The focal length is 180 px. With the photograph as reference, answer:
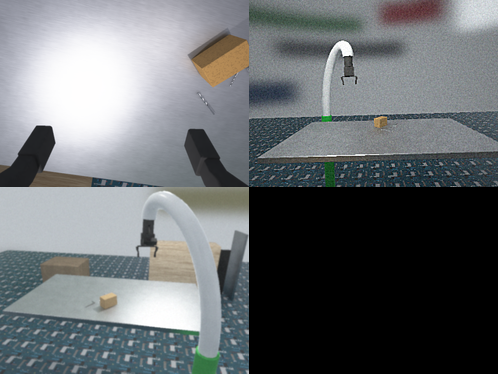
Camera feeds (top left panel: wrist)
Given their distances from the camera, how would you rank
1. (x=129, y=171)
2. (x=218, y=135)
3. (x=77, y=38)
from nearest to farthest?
(x=77, y=38) < (x=218, y=135) < (x=129, y=171)

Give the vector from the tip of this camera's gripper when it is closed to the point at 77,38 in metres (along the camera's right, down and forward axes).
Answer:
(-0.096, -0.140, 0.269)

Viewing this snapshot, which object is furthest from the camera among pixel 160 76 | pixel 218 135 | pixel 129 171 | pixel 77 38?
pixel 129 171

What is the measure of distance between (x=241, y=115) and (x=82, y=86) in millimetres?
416

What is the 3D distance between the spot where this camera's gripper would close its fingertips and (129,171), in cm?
50.6

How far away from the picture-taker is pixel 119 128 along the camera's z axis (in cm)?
48.7

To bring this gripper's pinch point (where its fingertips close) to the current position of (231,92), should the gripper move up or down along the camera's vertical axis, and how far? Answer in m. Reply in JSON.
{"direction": "up", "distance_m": 0.028}

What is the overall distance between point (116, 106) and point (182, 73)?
175mm

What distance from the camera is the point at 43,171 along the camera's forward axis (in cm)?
157.6

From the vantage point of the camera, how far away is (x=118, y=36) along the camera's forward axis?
0.376 m

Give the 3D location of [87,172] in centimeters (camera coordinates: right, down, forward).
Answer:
(-11.5, 24.7, 56.4)

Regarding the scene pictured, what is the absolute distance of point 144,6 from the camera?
0.351 metres

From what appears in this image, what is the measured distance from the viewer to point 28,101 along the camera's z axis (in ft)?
1.452

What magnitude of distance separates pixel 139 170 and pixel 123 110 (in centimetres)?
22.6

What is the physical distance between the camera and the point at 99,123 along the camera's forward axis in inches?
18.79

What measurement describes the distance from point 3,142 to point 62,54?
318mm

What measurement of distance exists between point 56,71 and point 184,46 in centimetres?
28.6

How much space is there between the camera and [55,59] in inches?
15.60

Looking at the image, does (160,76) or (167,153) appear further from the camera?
(167,153)

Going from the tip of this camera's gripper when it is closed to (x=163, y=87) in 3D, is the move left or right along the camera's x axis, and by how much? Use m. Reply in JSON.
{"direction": "right", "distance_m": 0.095}

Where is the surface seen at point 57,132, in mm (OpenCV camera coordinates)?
(-182, 105, 488)

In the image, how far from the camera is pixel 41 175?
1.533 meters

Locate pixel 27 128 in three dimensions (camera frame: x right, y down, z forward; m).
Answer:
(-0.258, 0.094, 0.481)

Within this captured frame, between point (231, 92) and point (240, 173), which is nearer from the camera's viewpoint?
point (231, 92)

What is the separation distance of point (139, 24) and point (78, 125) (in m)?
0.293

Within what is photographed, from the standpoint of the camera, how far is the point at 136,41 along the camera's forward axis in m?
0.381
